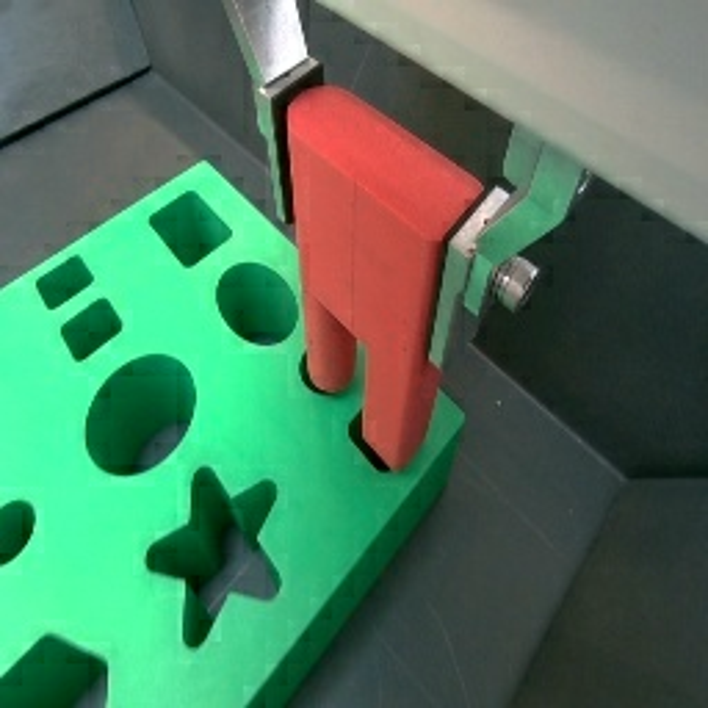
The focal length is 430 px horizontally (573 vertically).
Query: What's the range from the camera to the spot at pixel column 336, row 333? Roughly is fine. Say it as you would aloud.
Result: One hundred seventy-six millimetres.
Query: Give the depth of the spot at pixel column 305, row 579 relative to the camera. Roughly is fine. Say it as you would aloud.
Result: One hundred seventy millimetres.
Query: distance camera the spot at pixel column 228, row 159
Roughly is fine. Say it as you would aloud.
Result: Three hundred ninety-five millimetres.
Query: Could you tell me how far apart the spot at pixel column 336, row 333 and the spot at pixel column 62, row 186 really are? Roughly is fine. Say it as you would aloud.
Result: Three hundred forty millimetres.
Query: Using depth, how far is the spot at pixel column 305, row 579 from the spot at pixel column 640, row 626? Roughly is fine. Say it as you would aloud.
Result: One hundred thirty-four millimetres.
